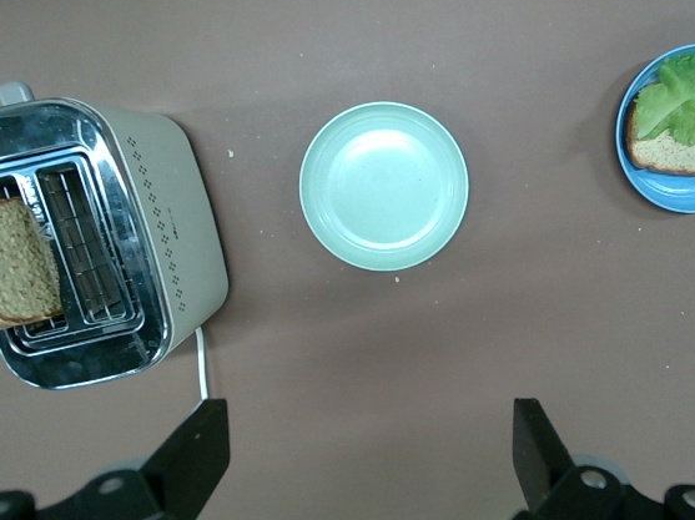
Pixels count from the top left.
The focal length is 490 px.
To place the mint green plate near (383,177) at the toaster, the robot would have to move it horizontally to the left in the image.
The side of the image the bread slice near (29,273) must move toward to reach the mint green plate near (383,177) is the right.
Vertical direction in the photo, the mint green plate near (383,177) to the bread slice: down.
